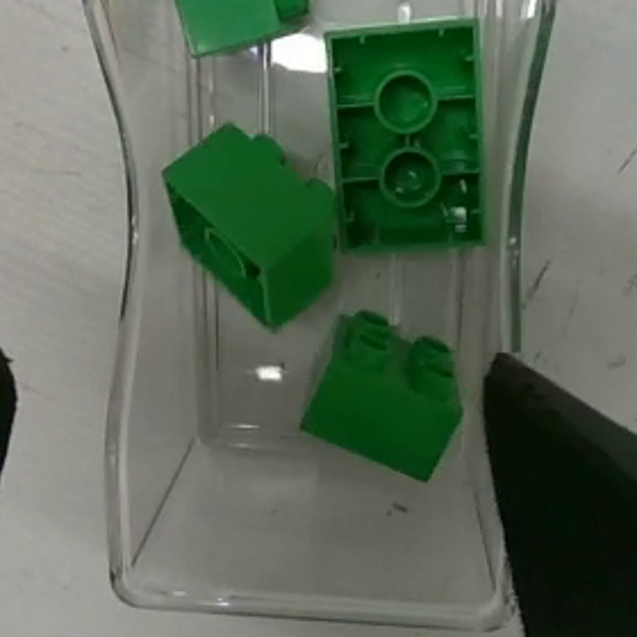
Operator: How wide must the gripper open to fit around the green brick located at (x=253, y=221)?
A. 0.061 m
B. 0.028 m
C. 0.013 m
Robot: B
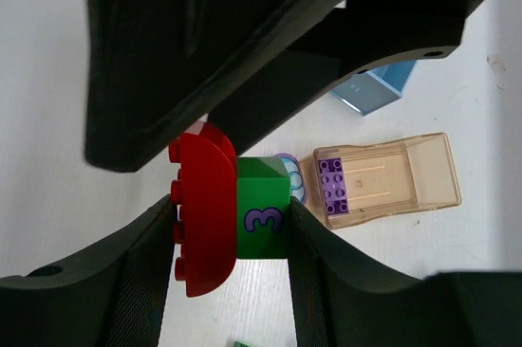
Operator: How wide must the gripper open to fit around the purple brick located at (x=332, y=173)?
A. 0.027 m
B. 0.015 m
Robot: A
